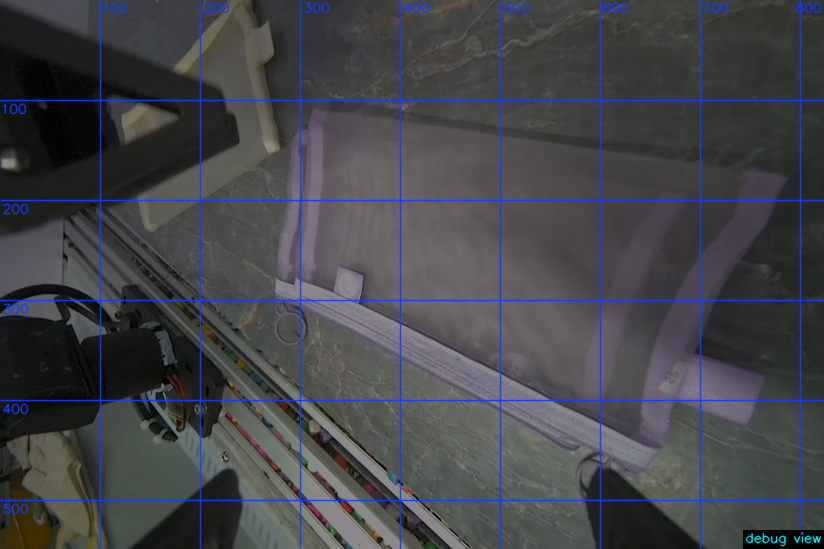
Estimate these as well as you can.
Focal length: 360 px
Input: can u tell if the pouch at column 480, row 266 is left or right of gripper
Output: Right
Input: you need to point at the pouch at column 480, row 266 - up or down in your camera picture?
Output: Up
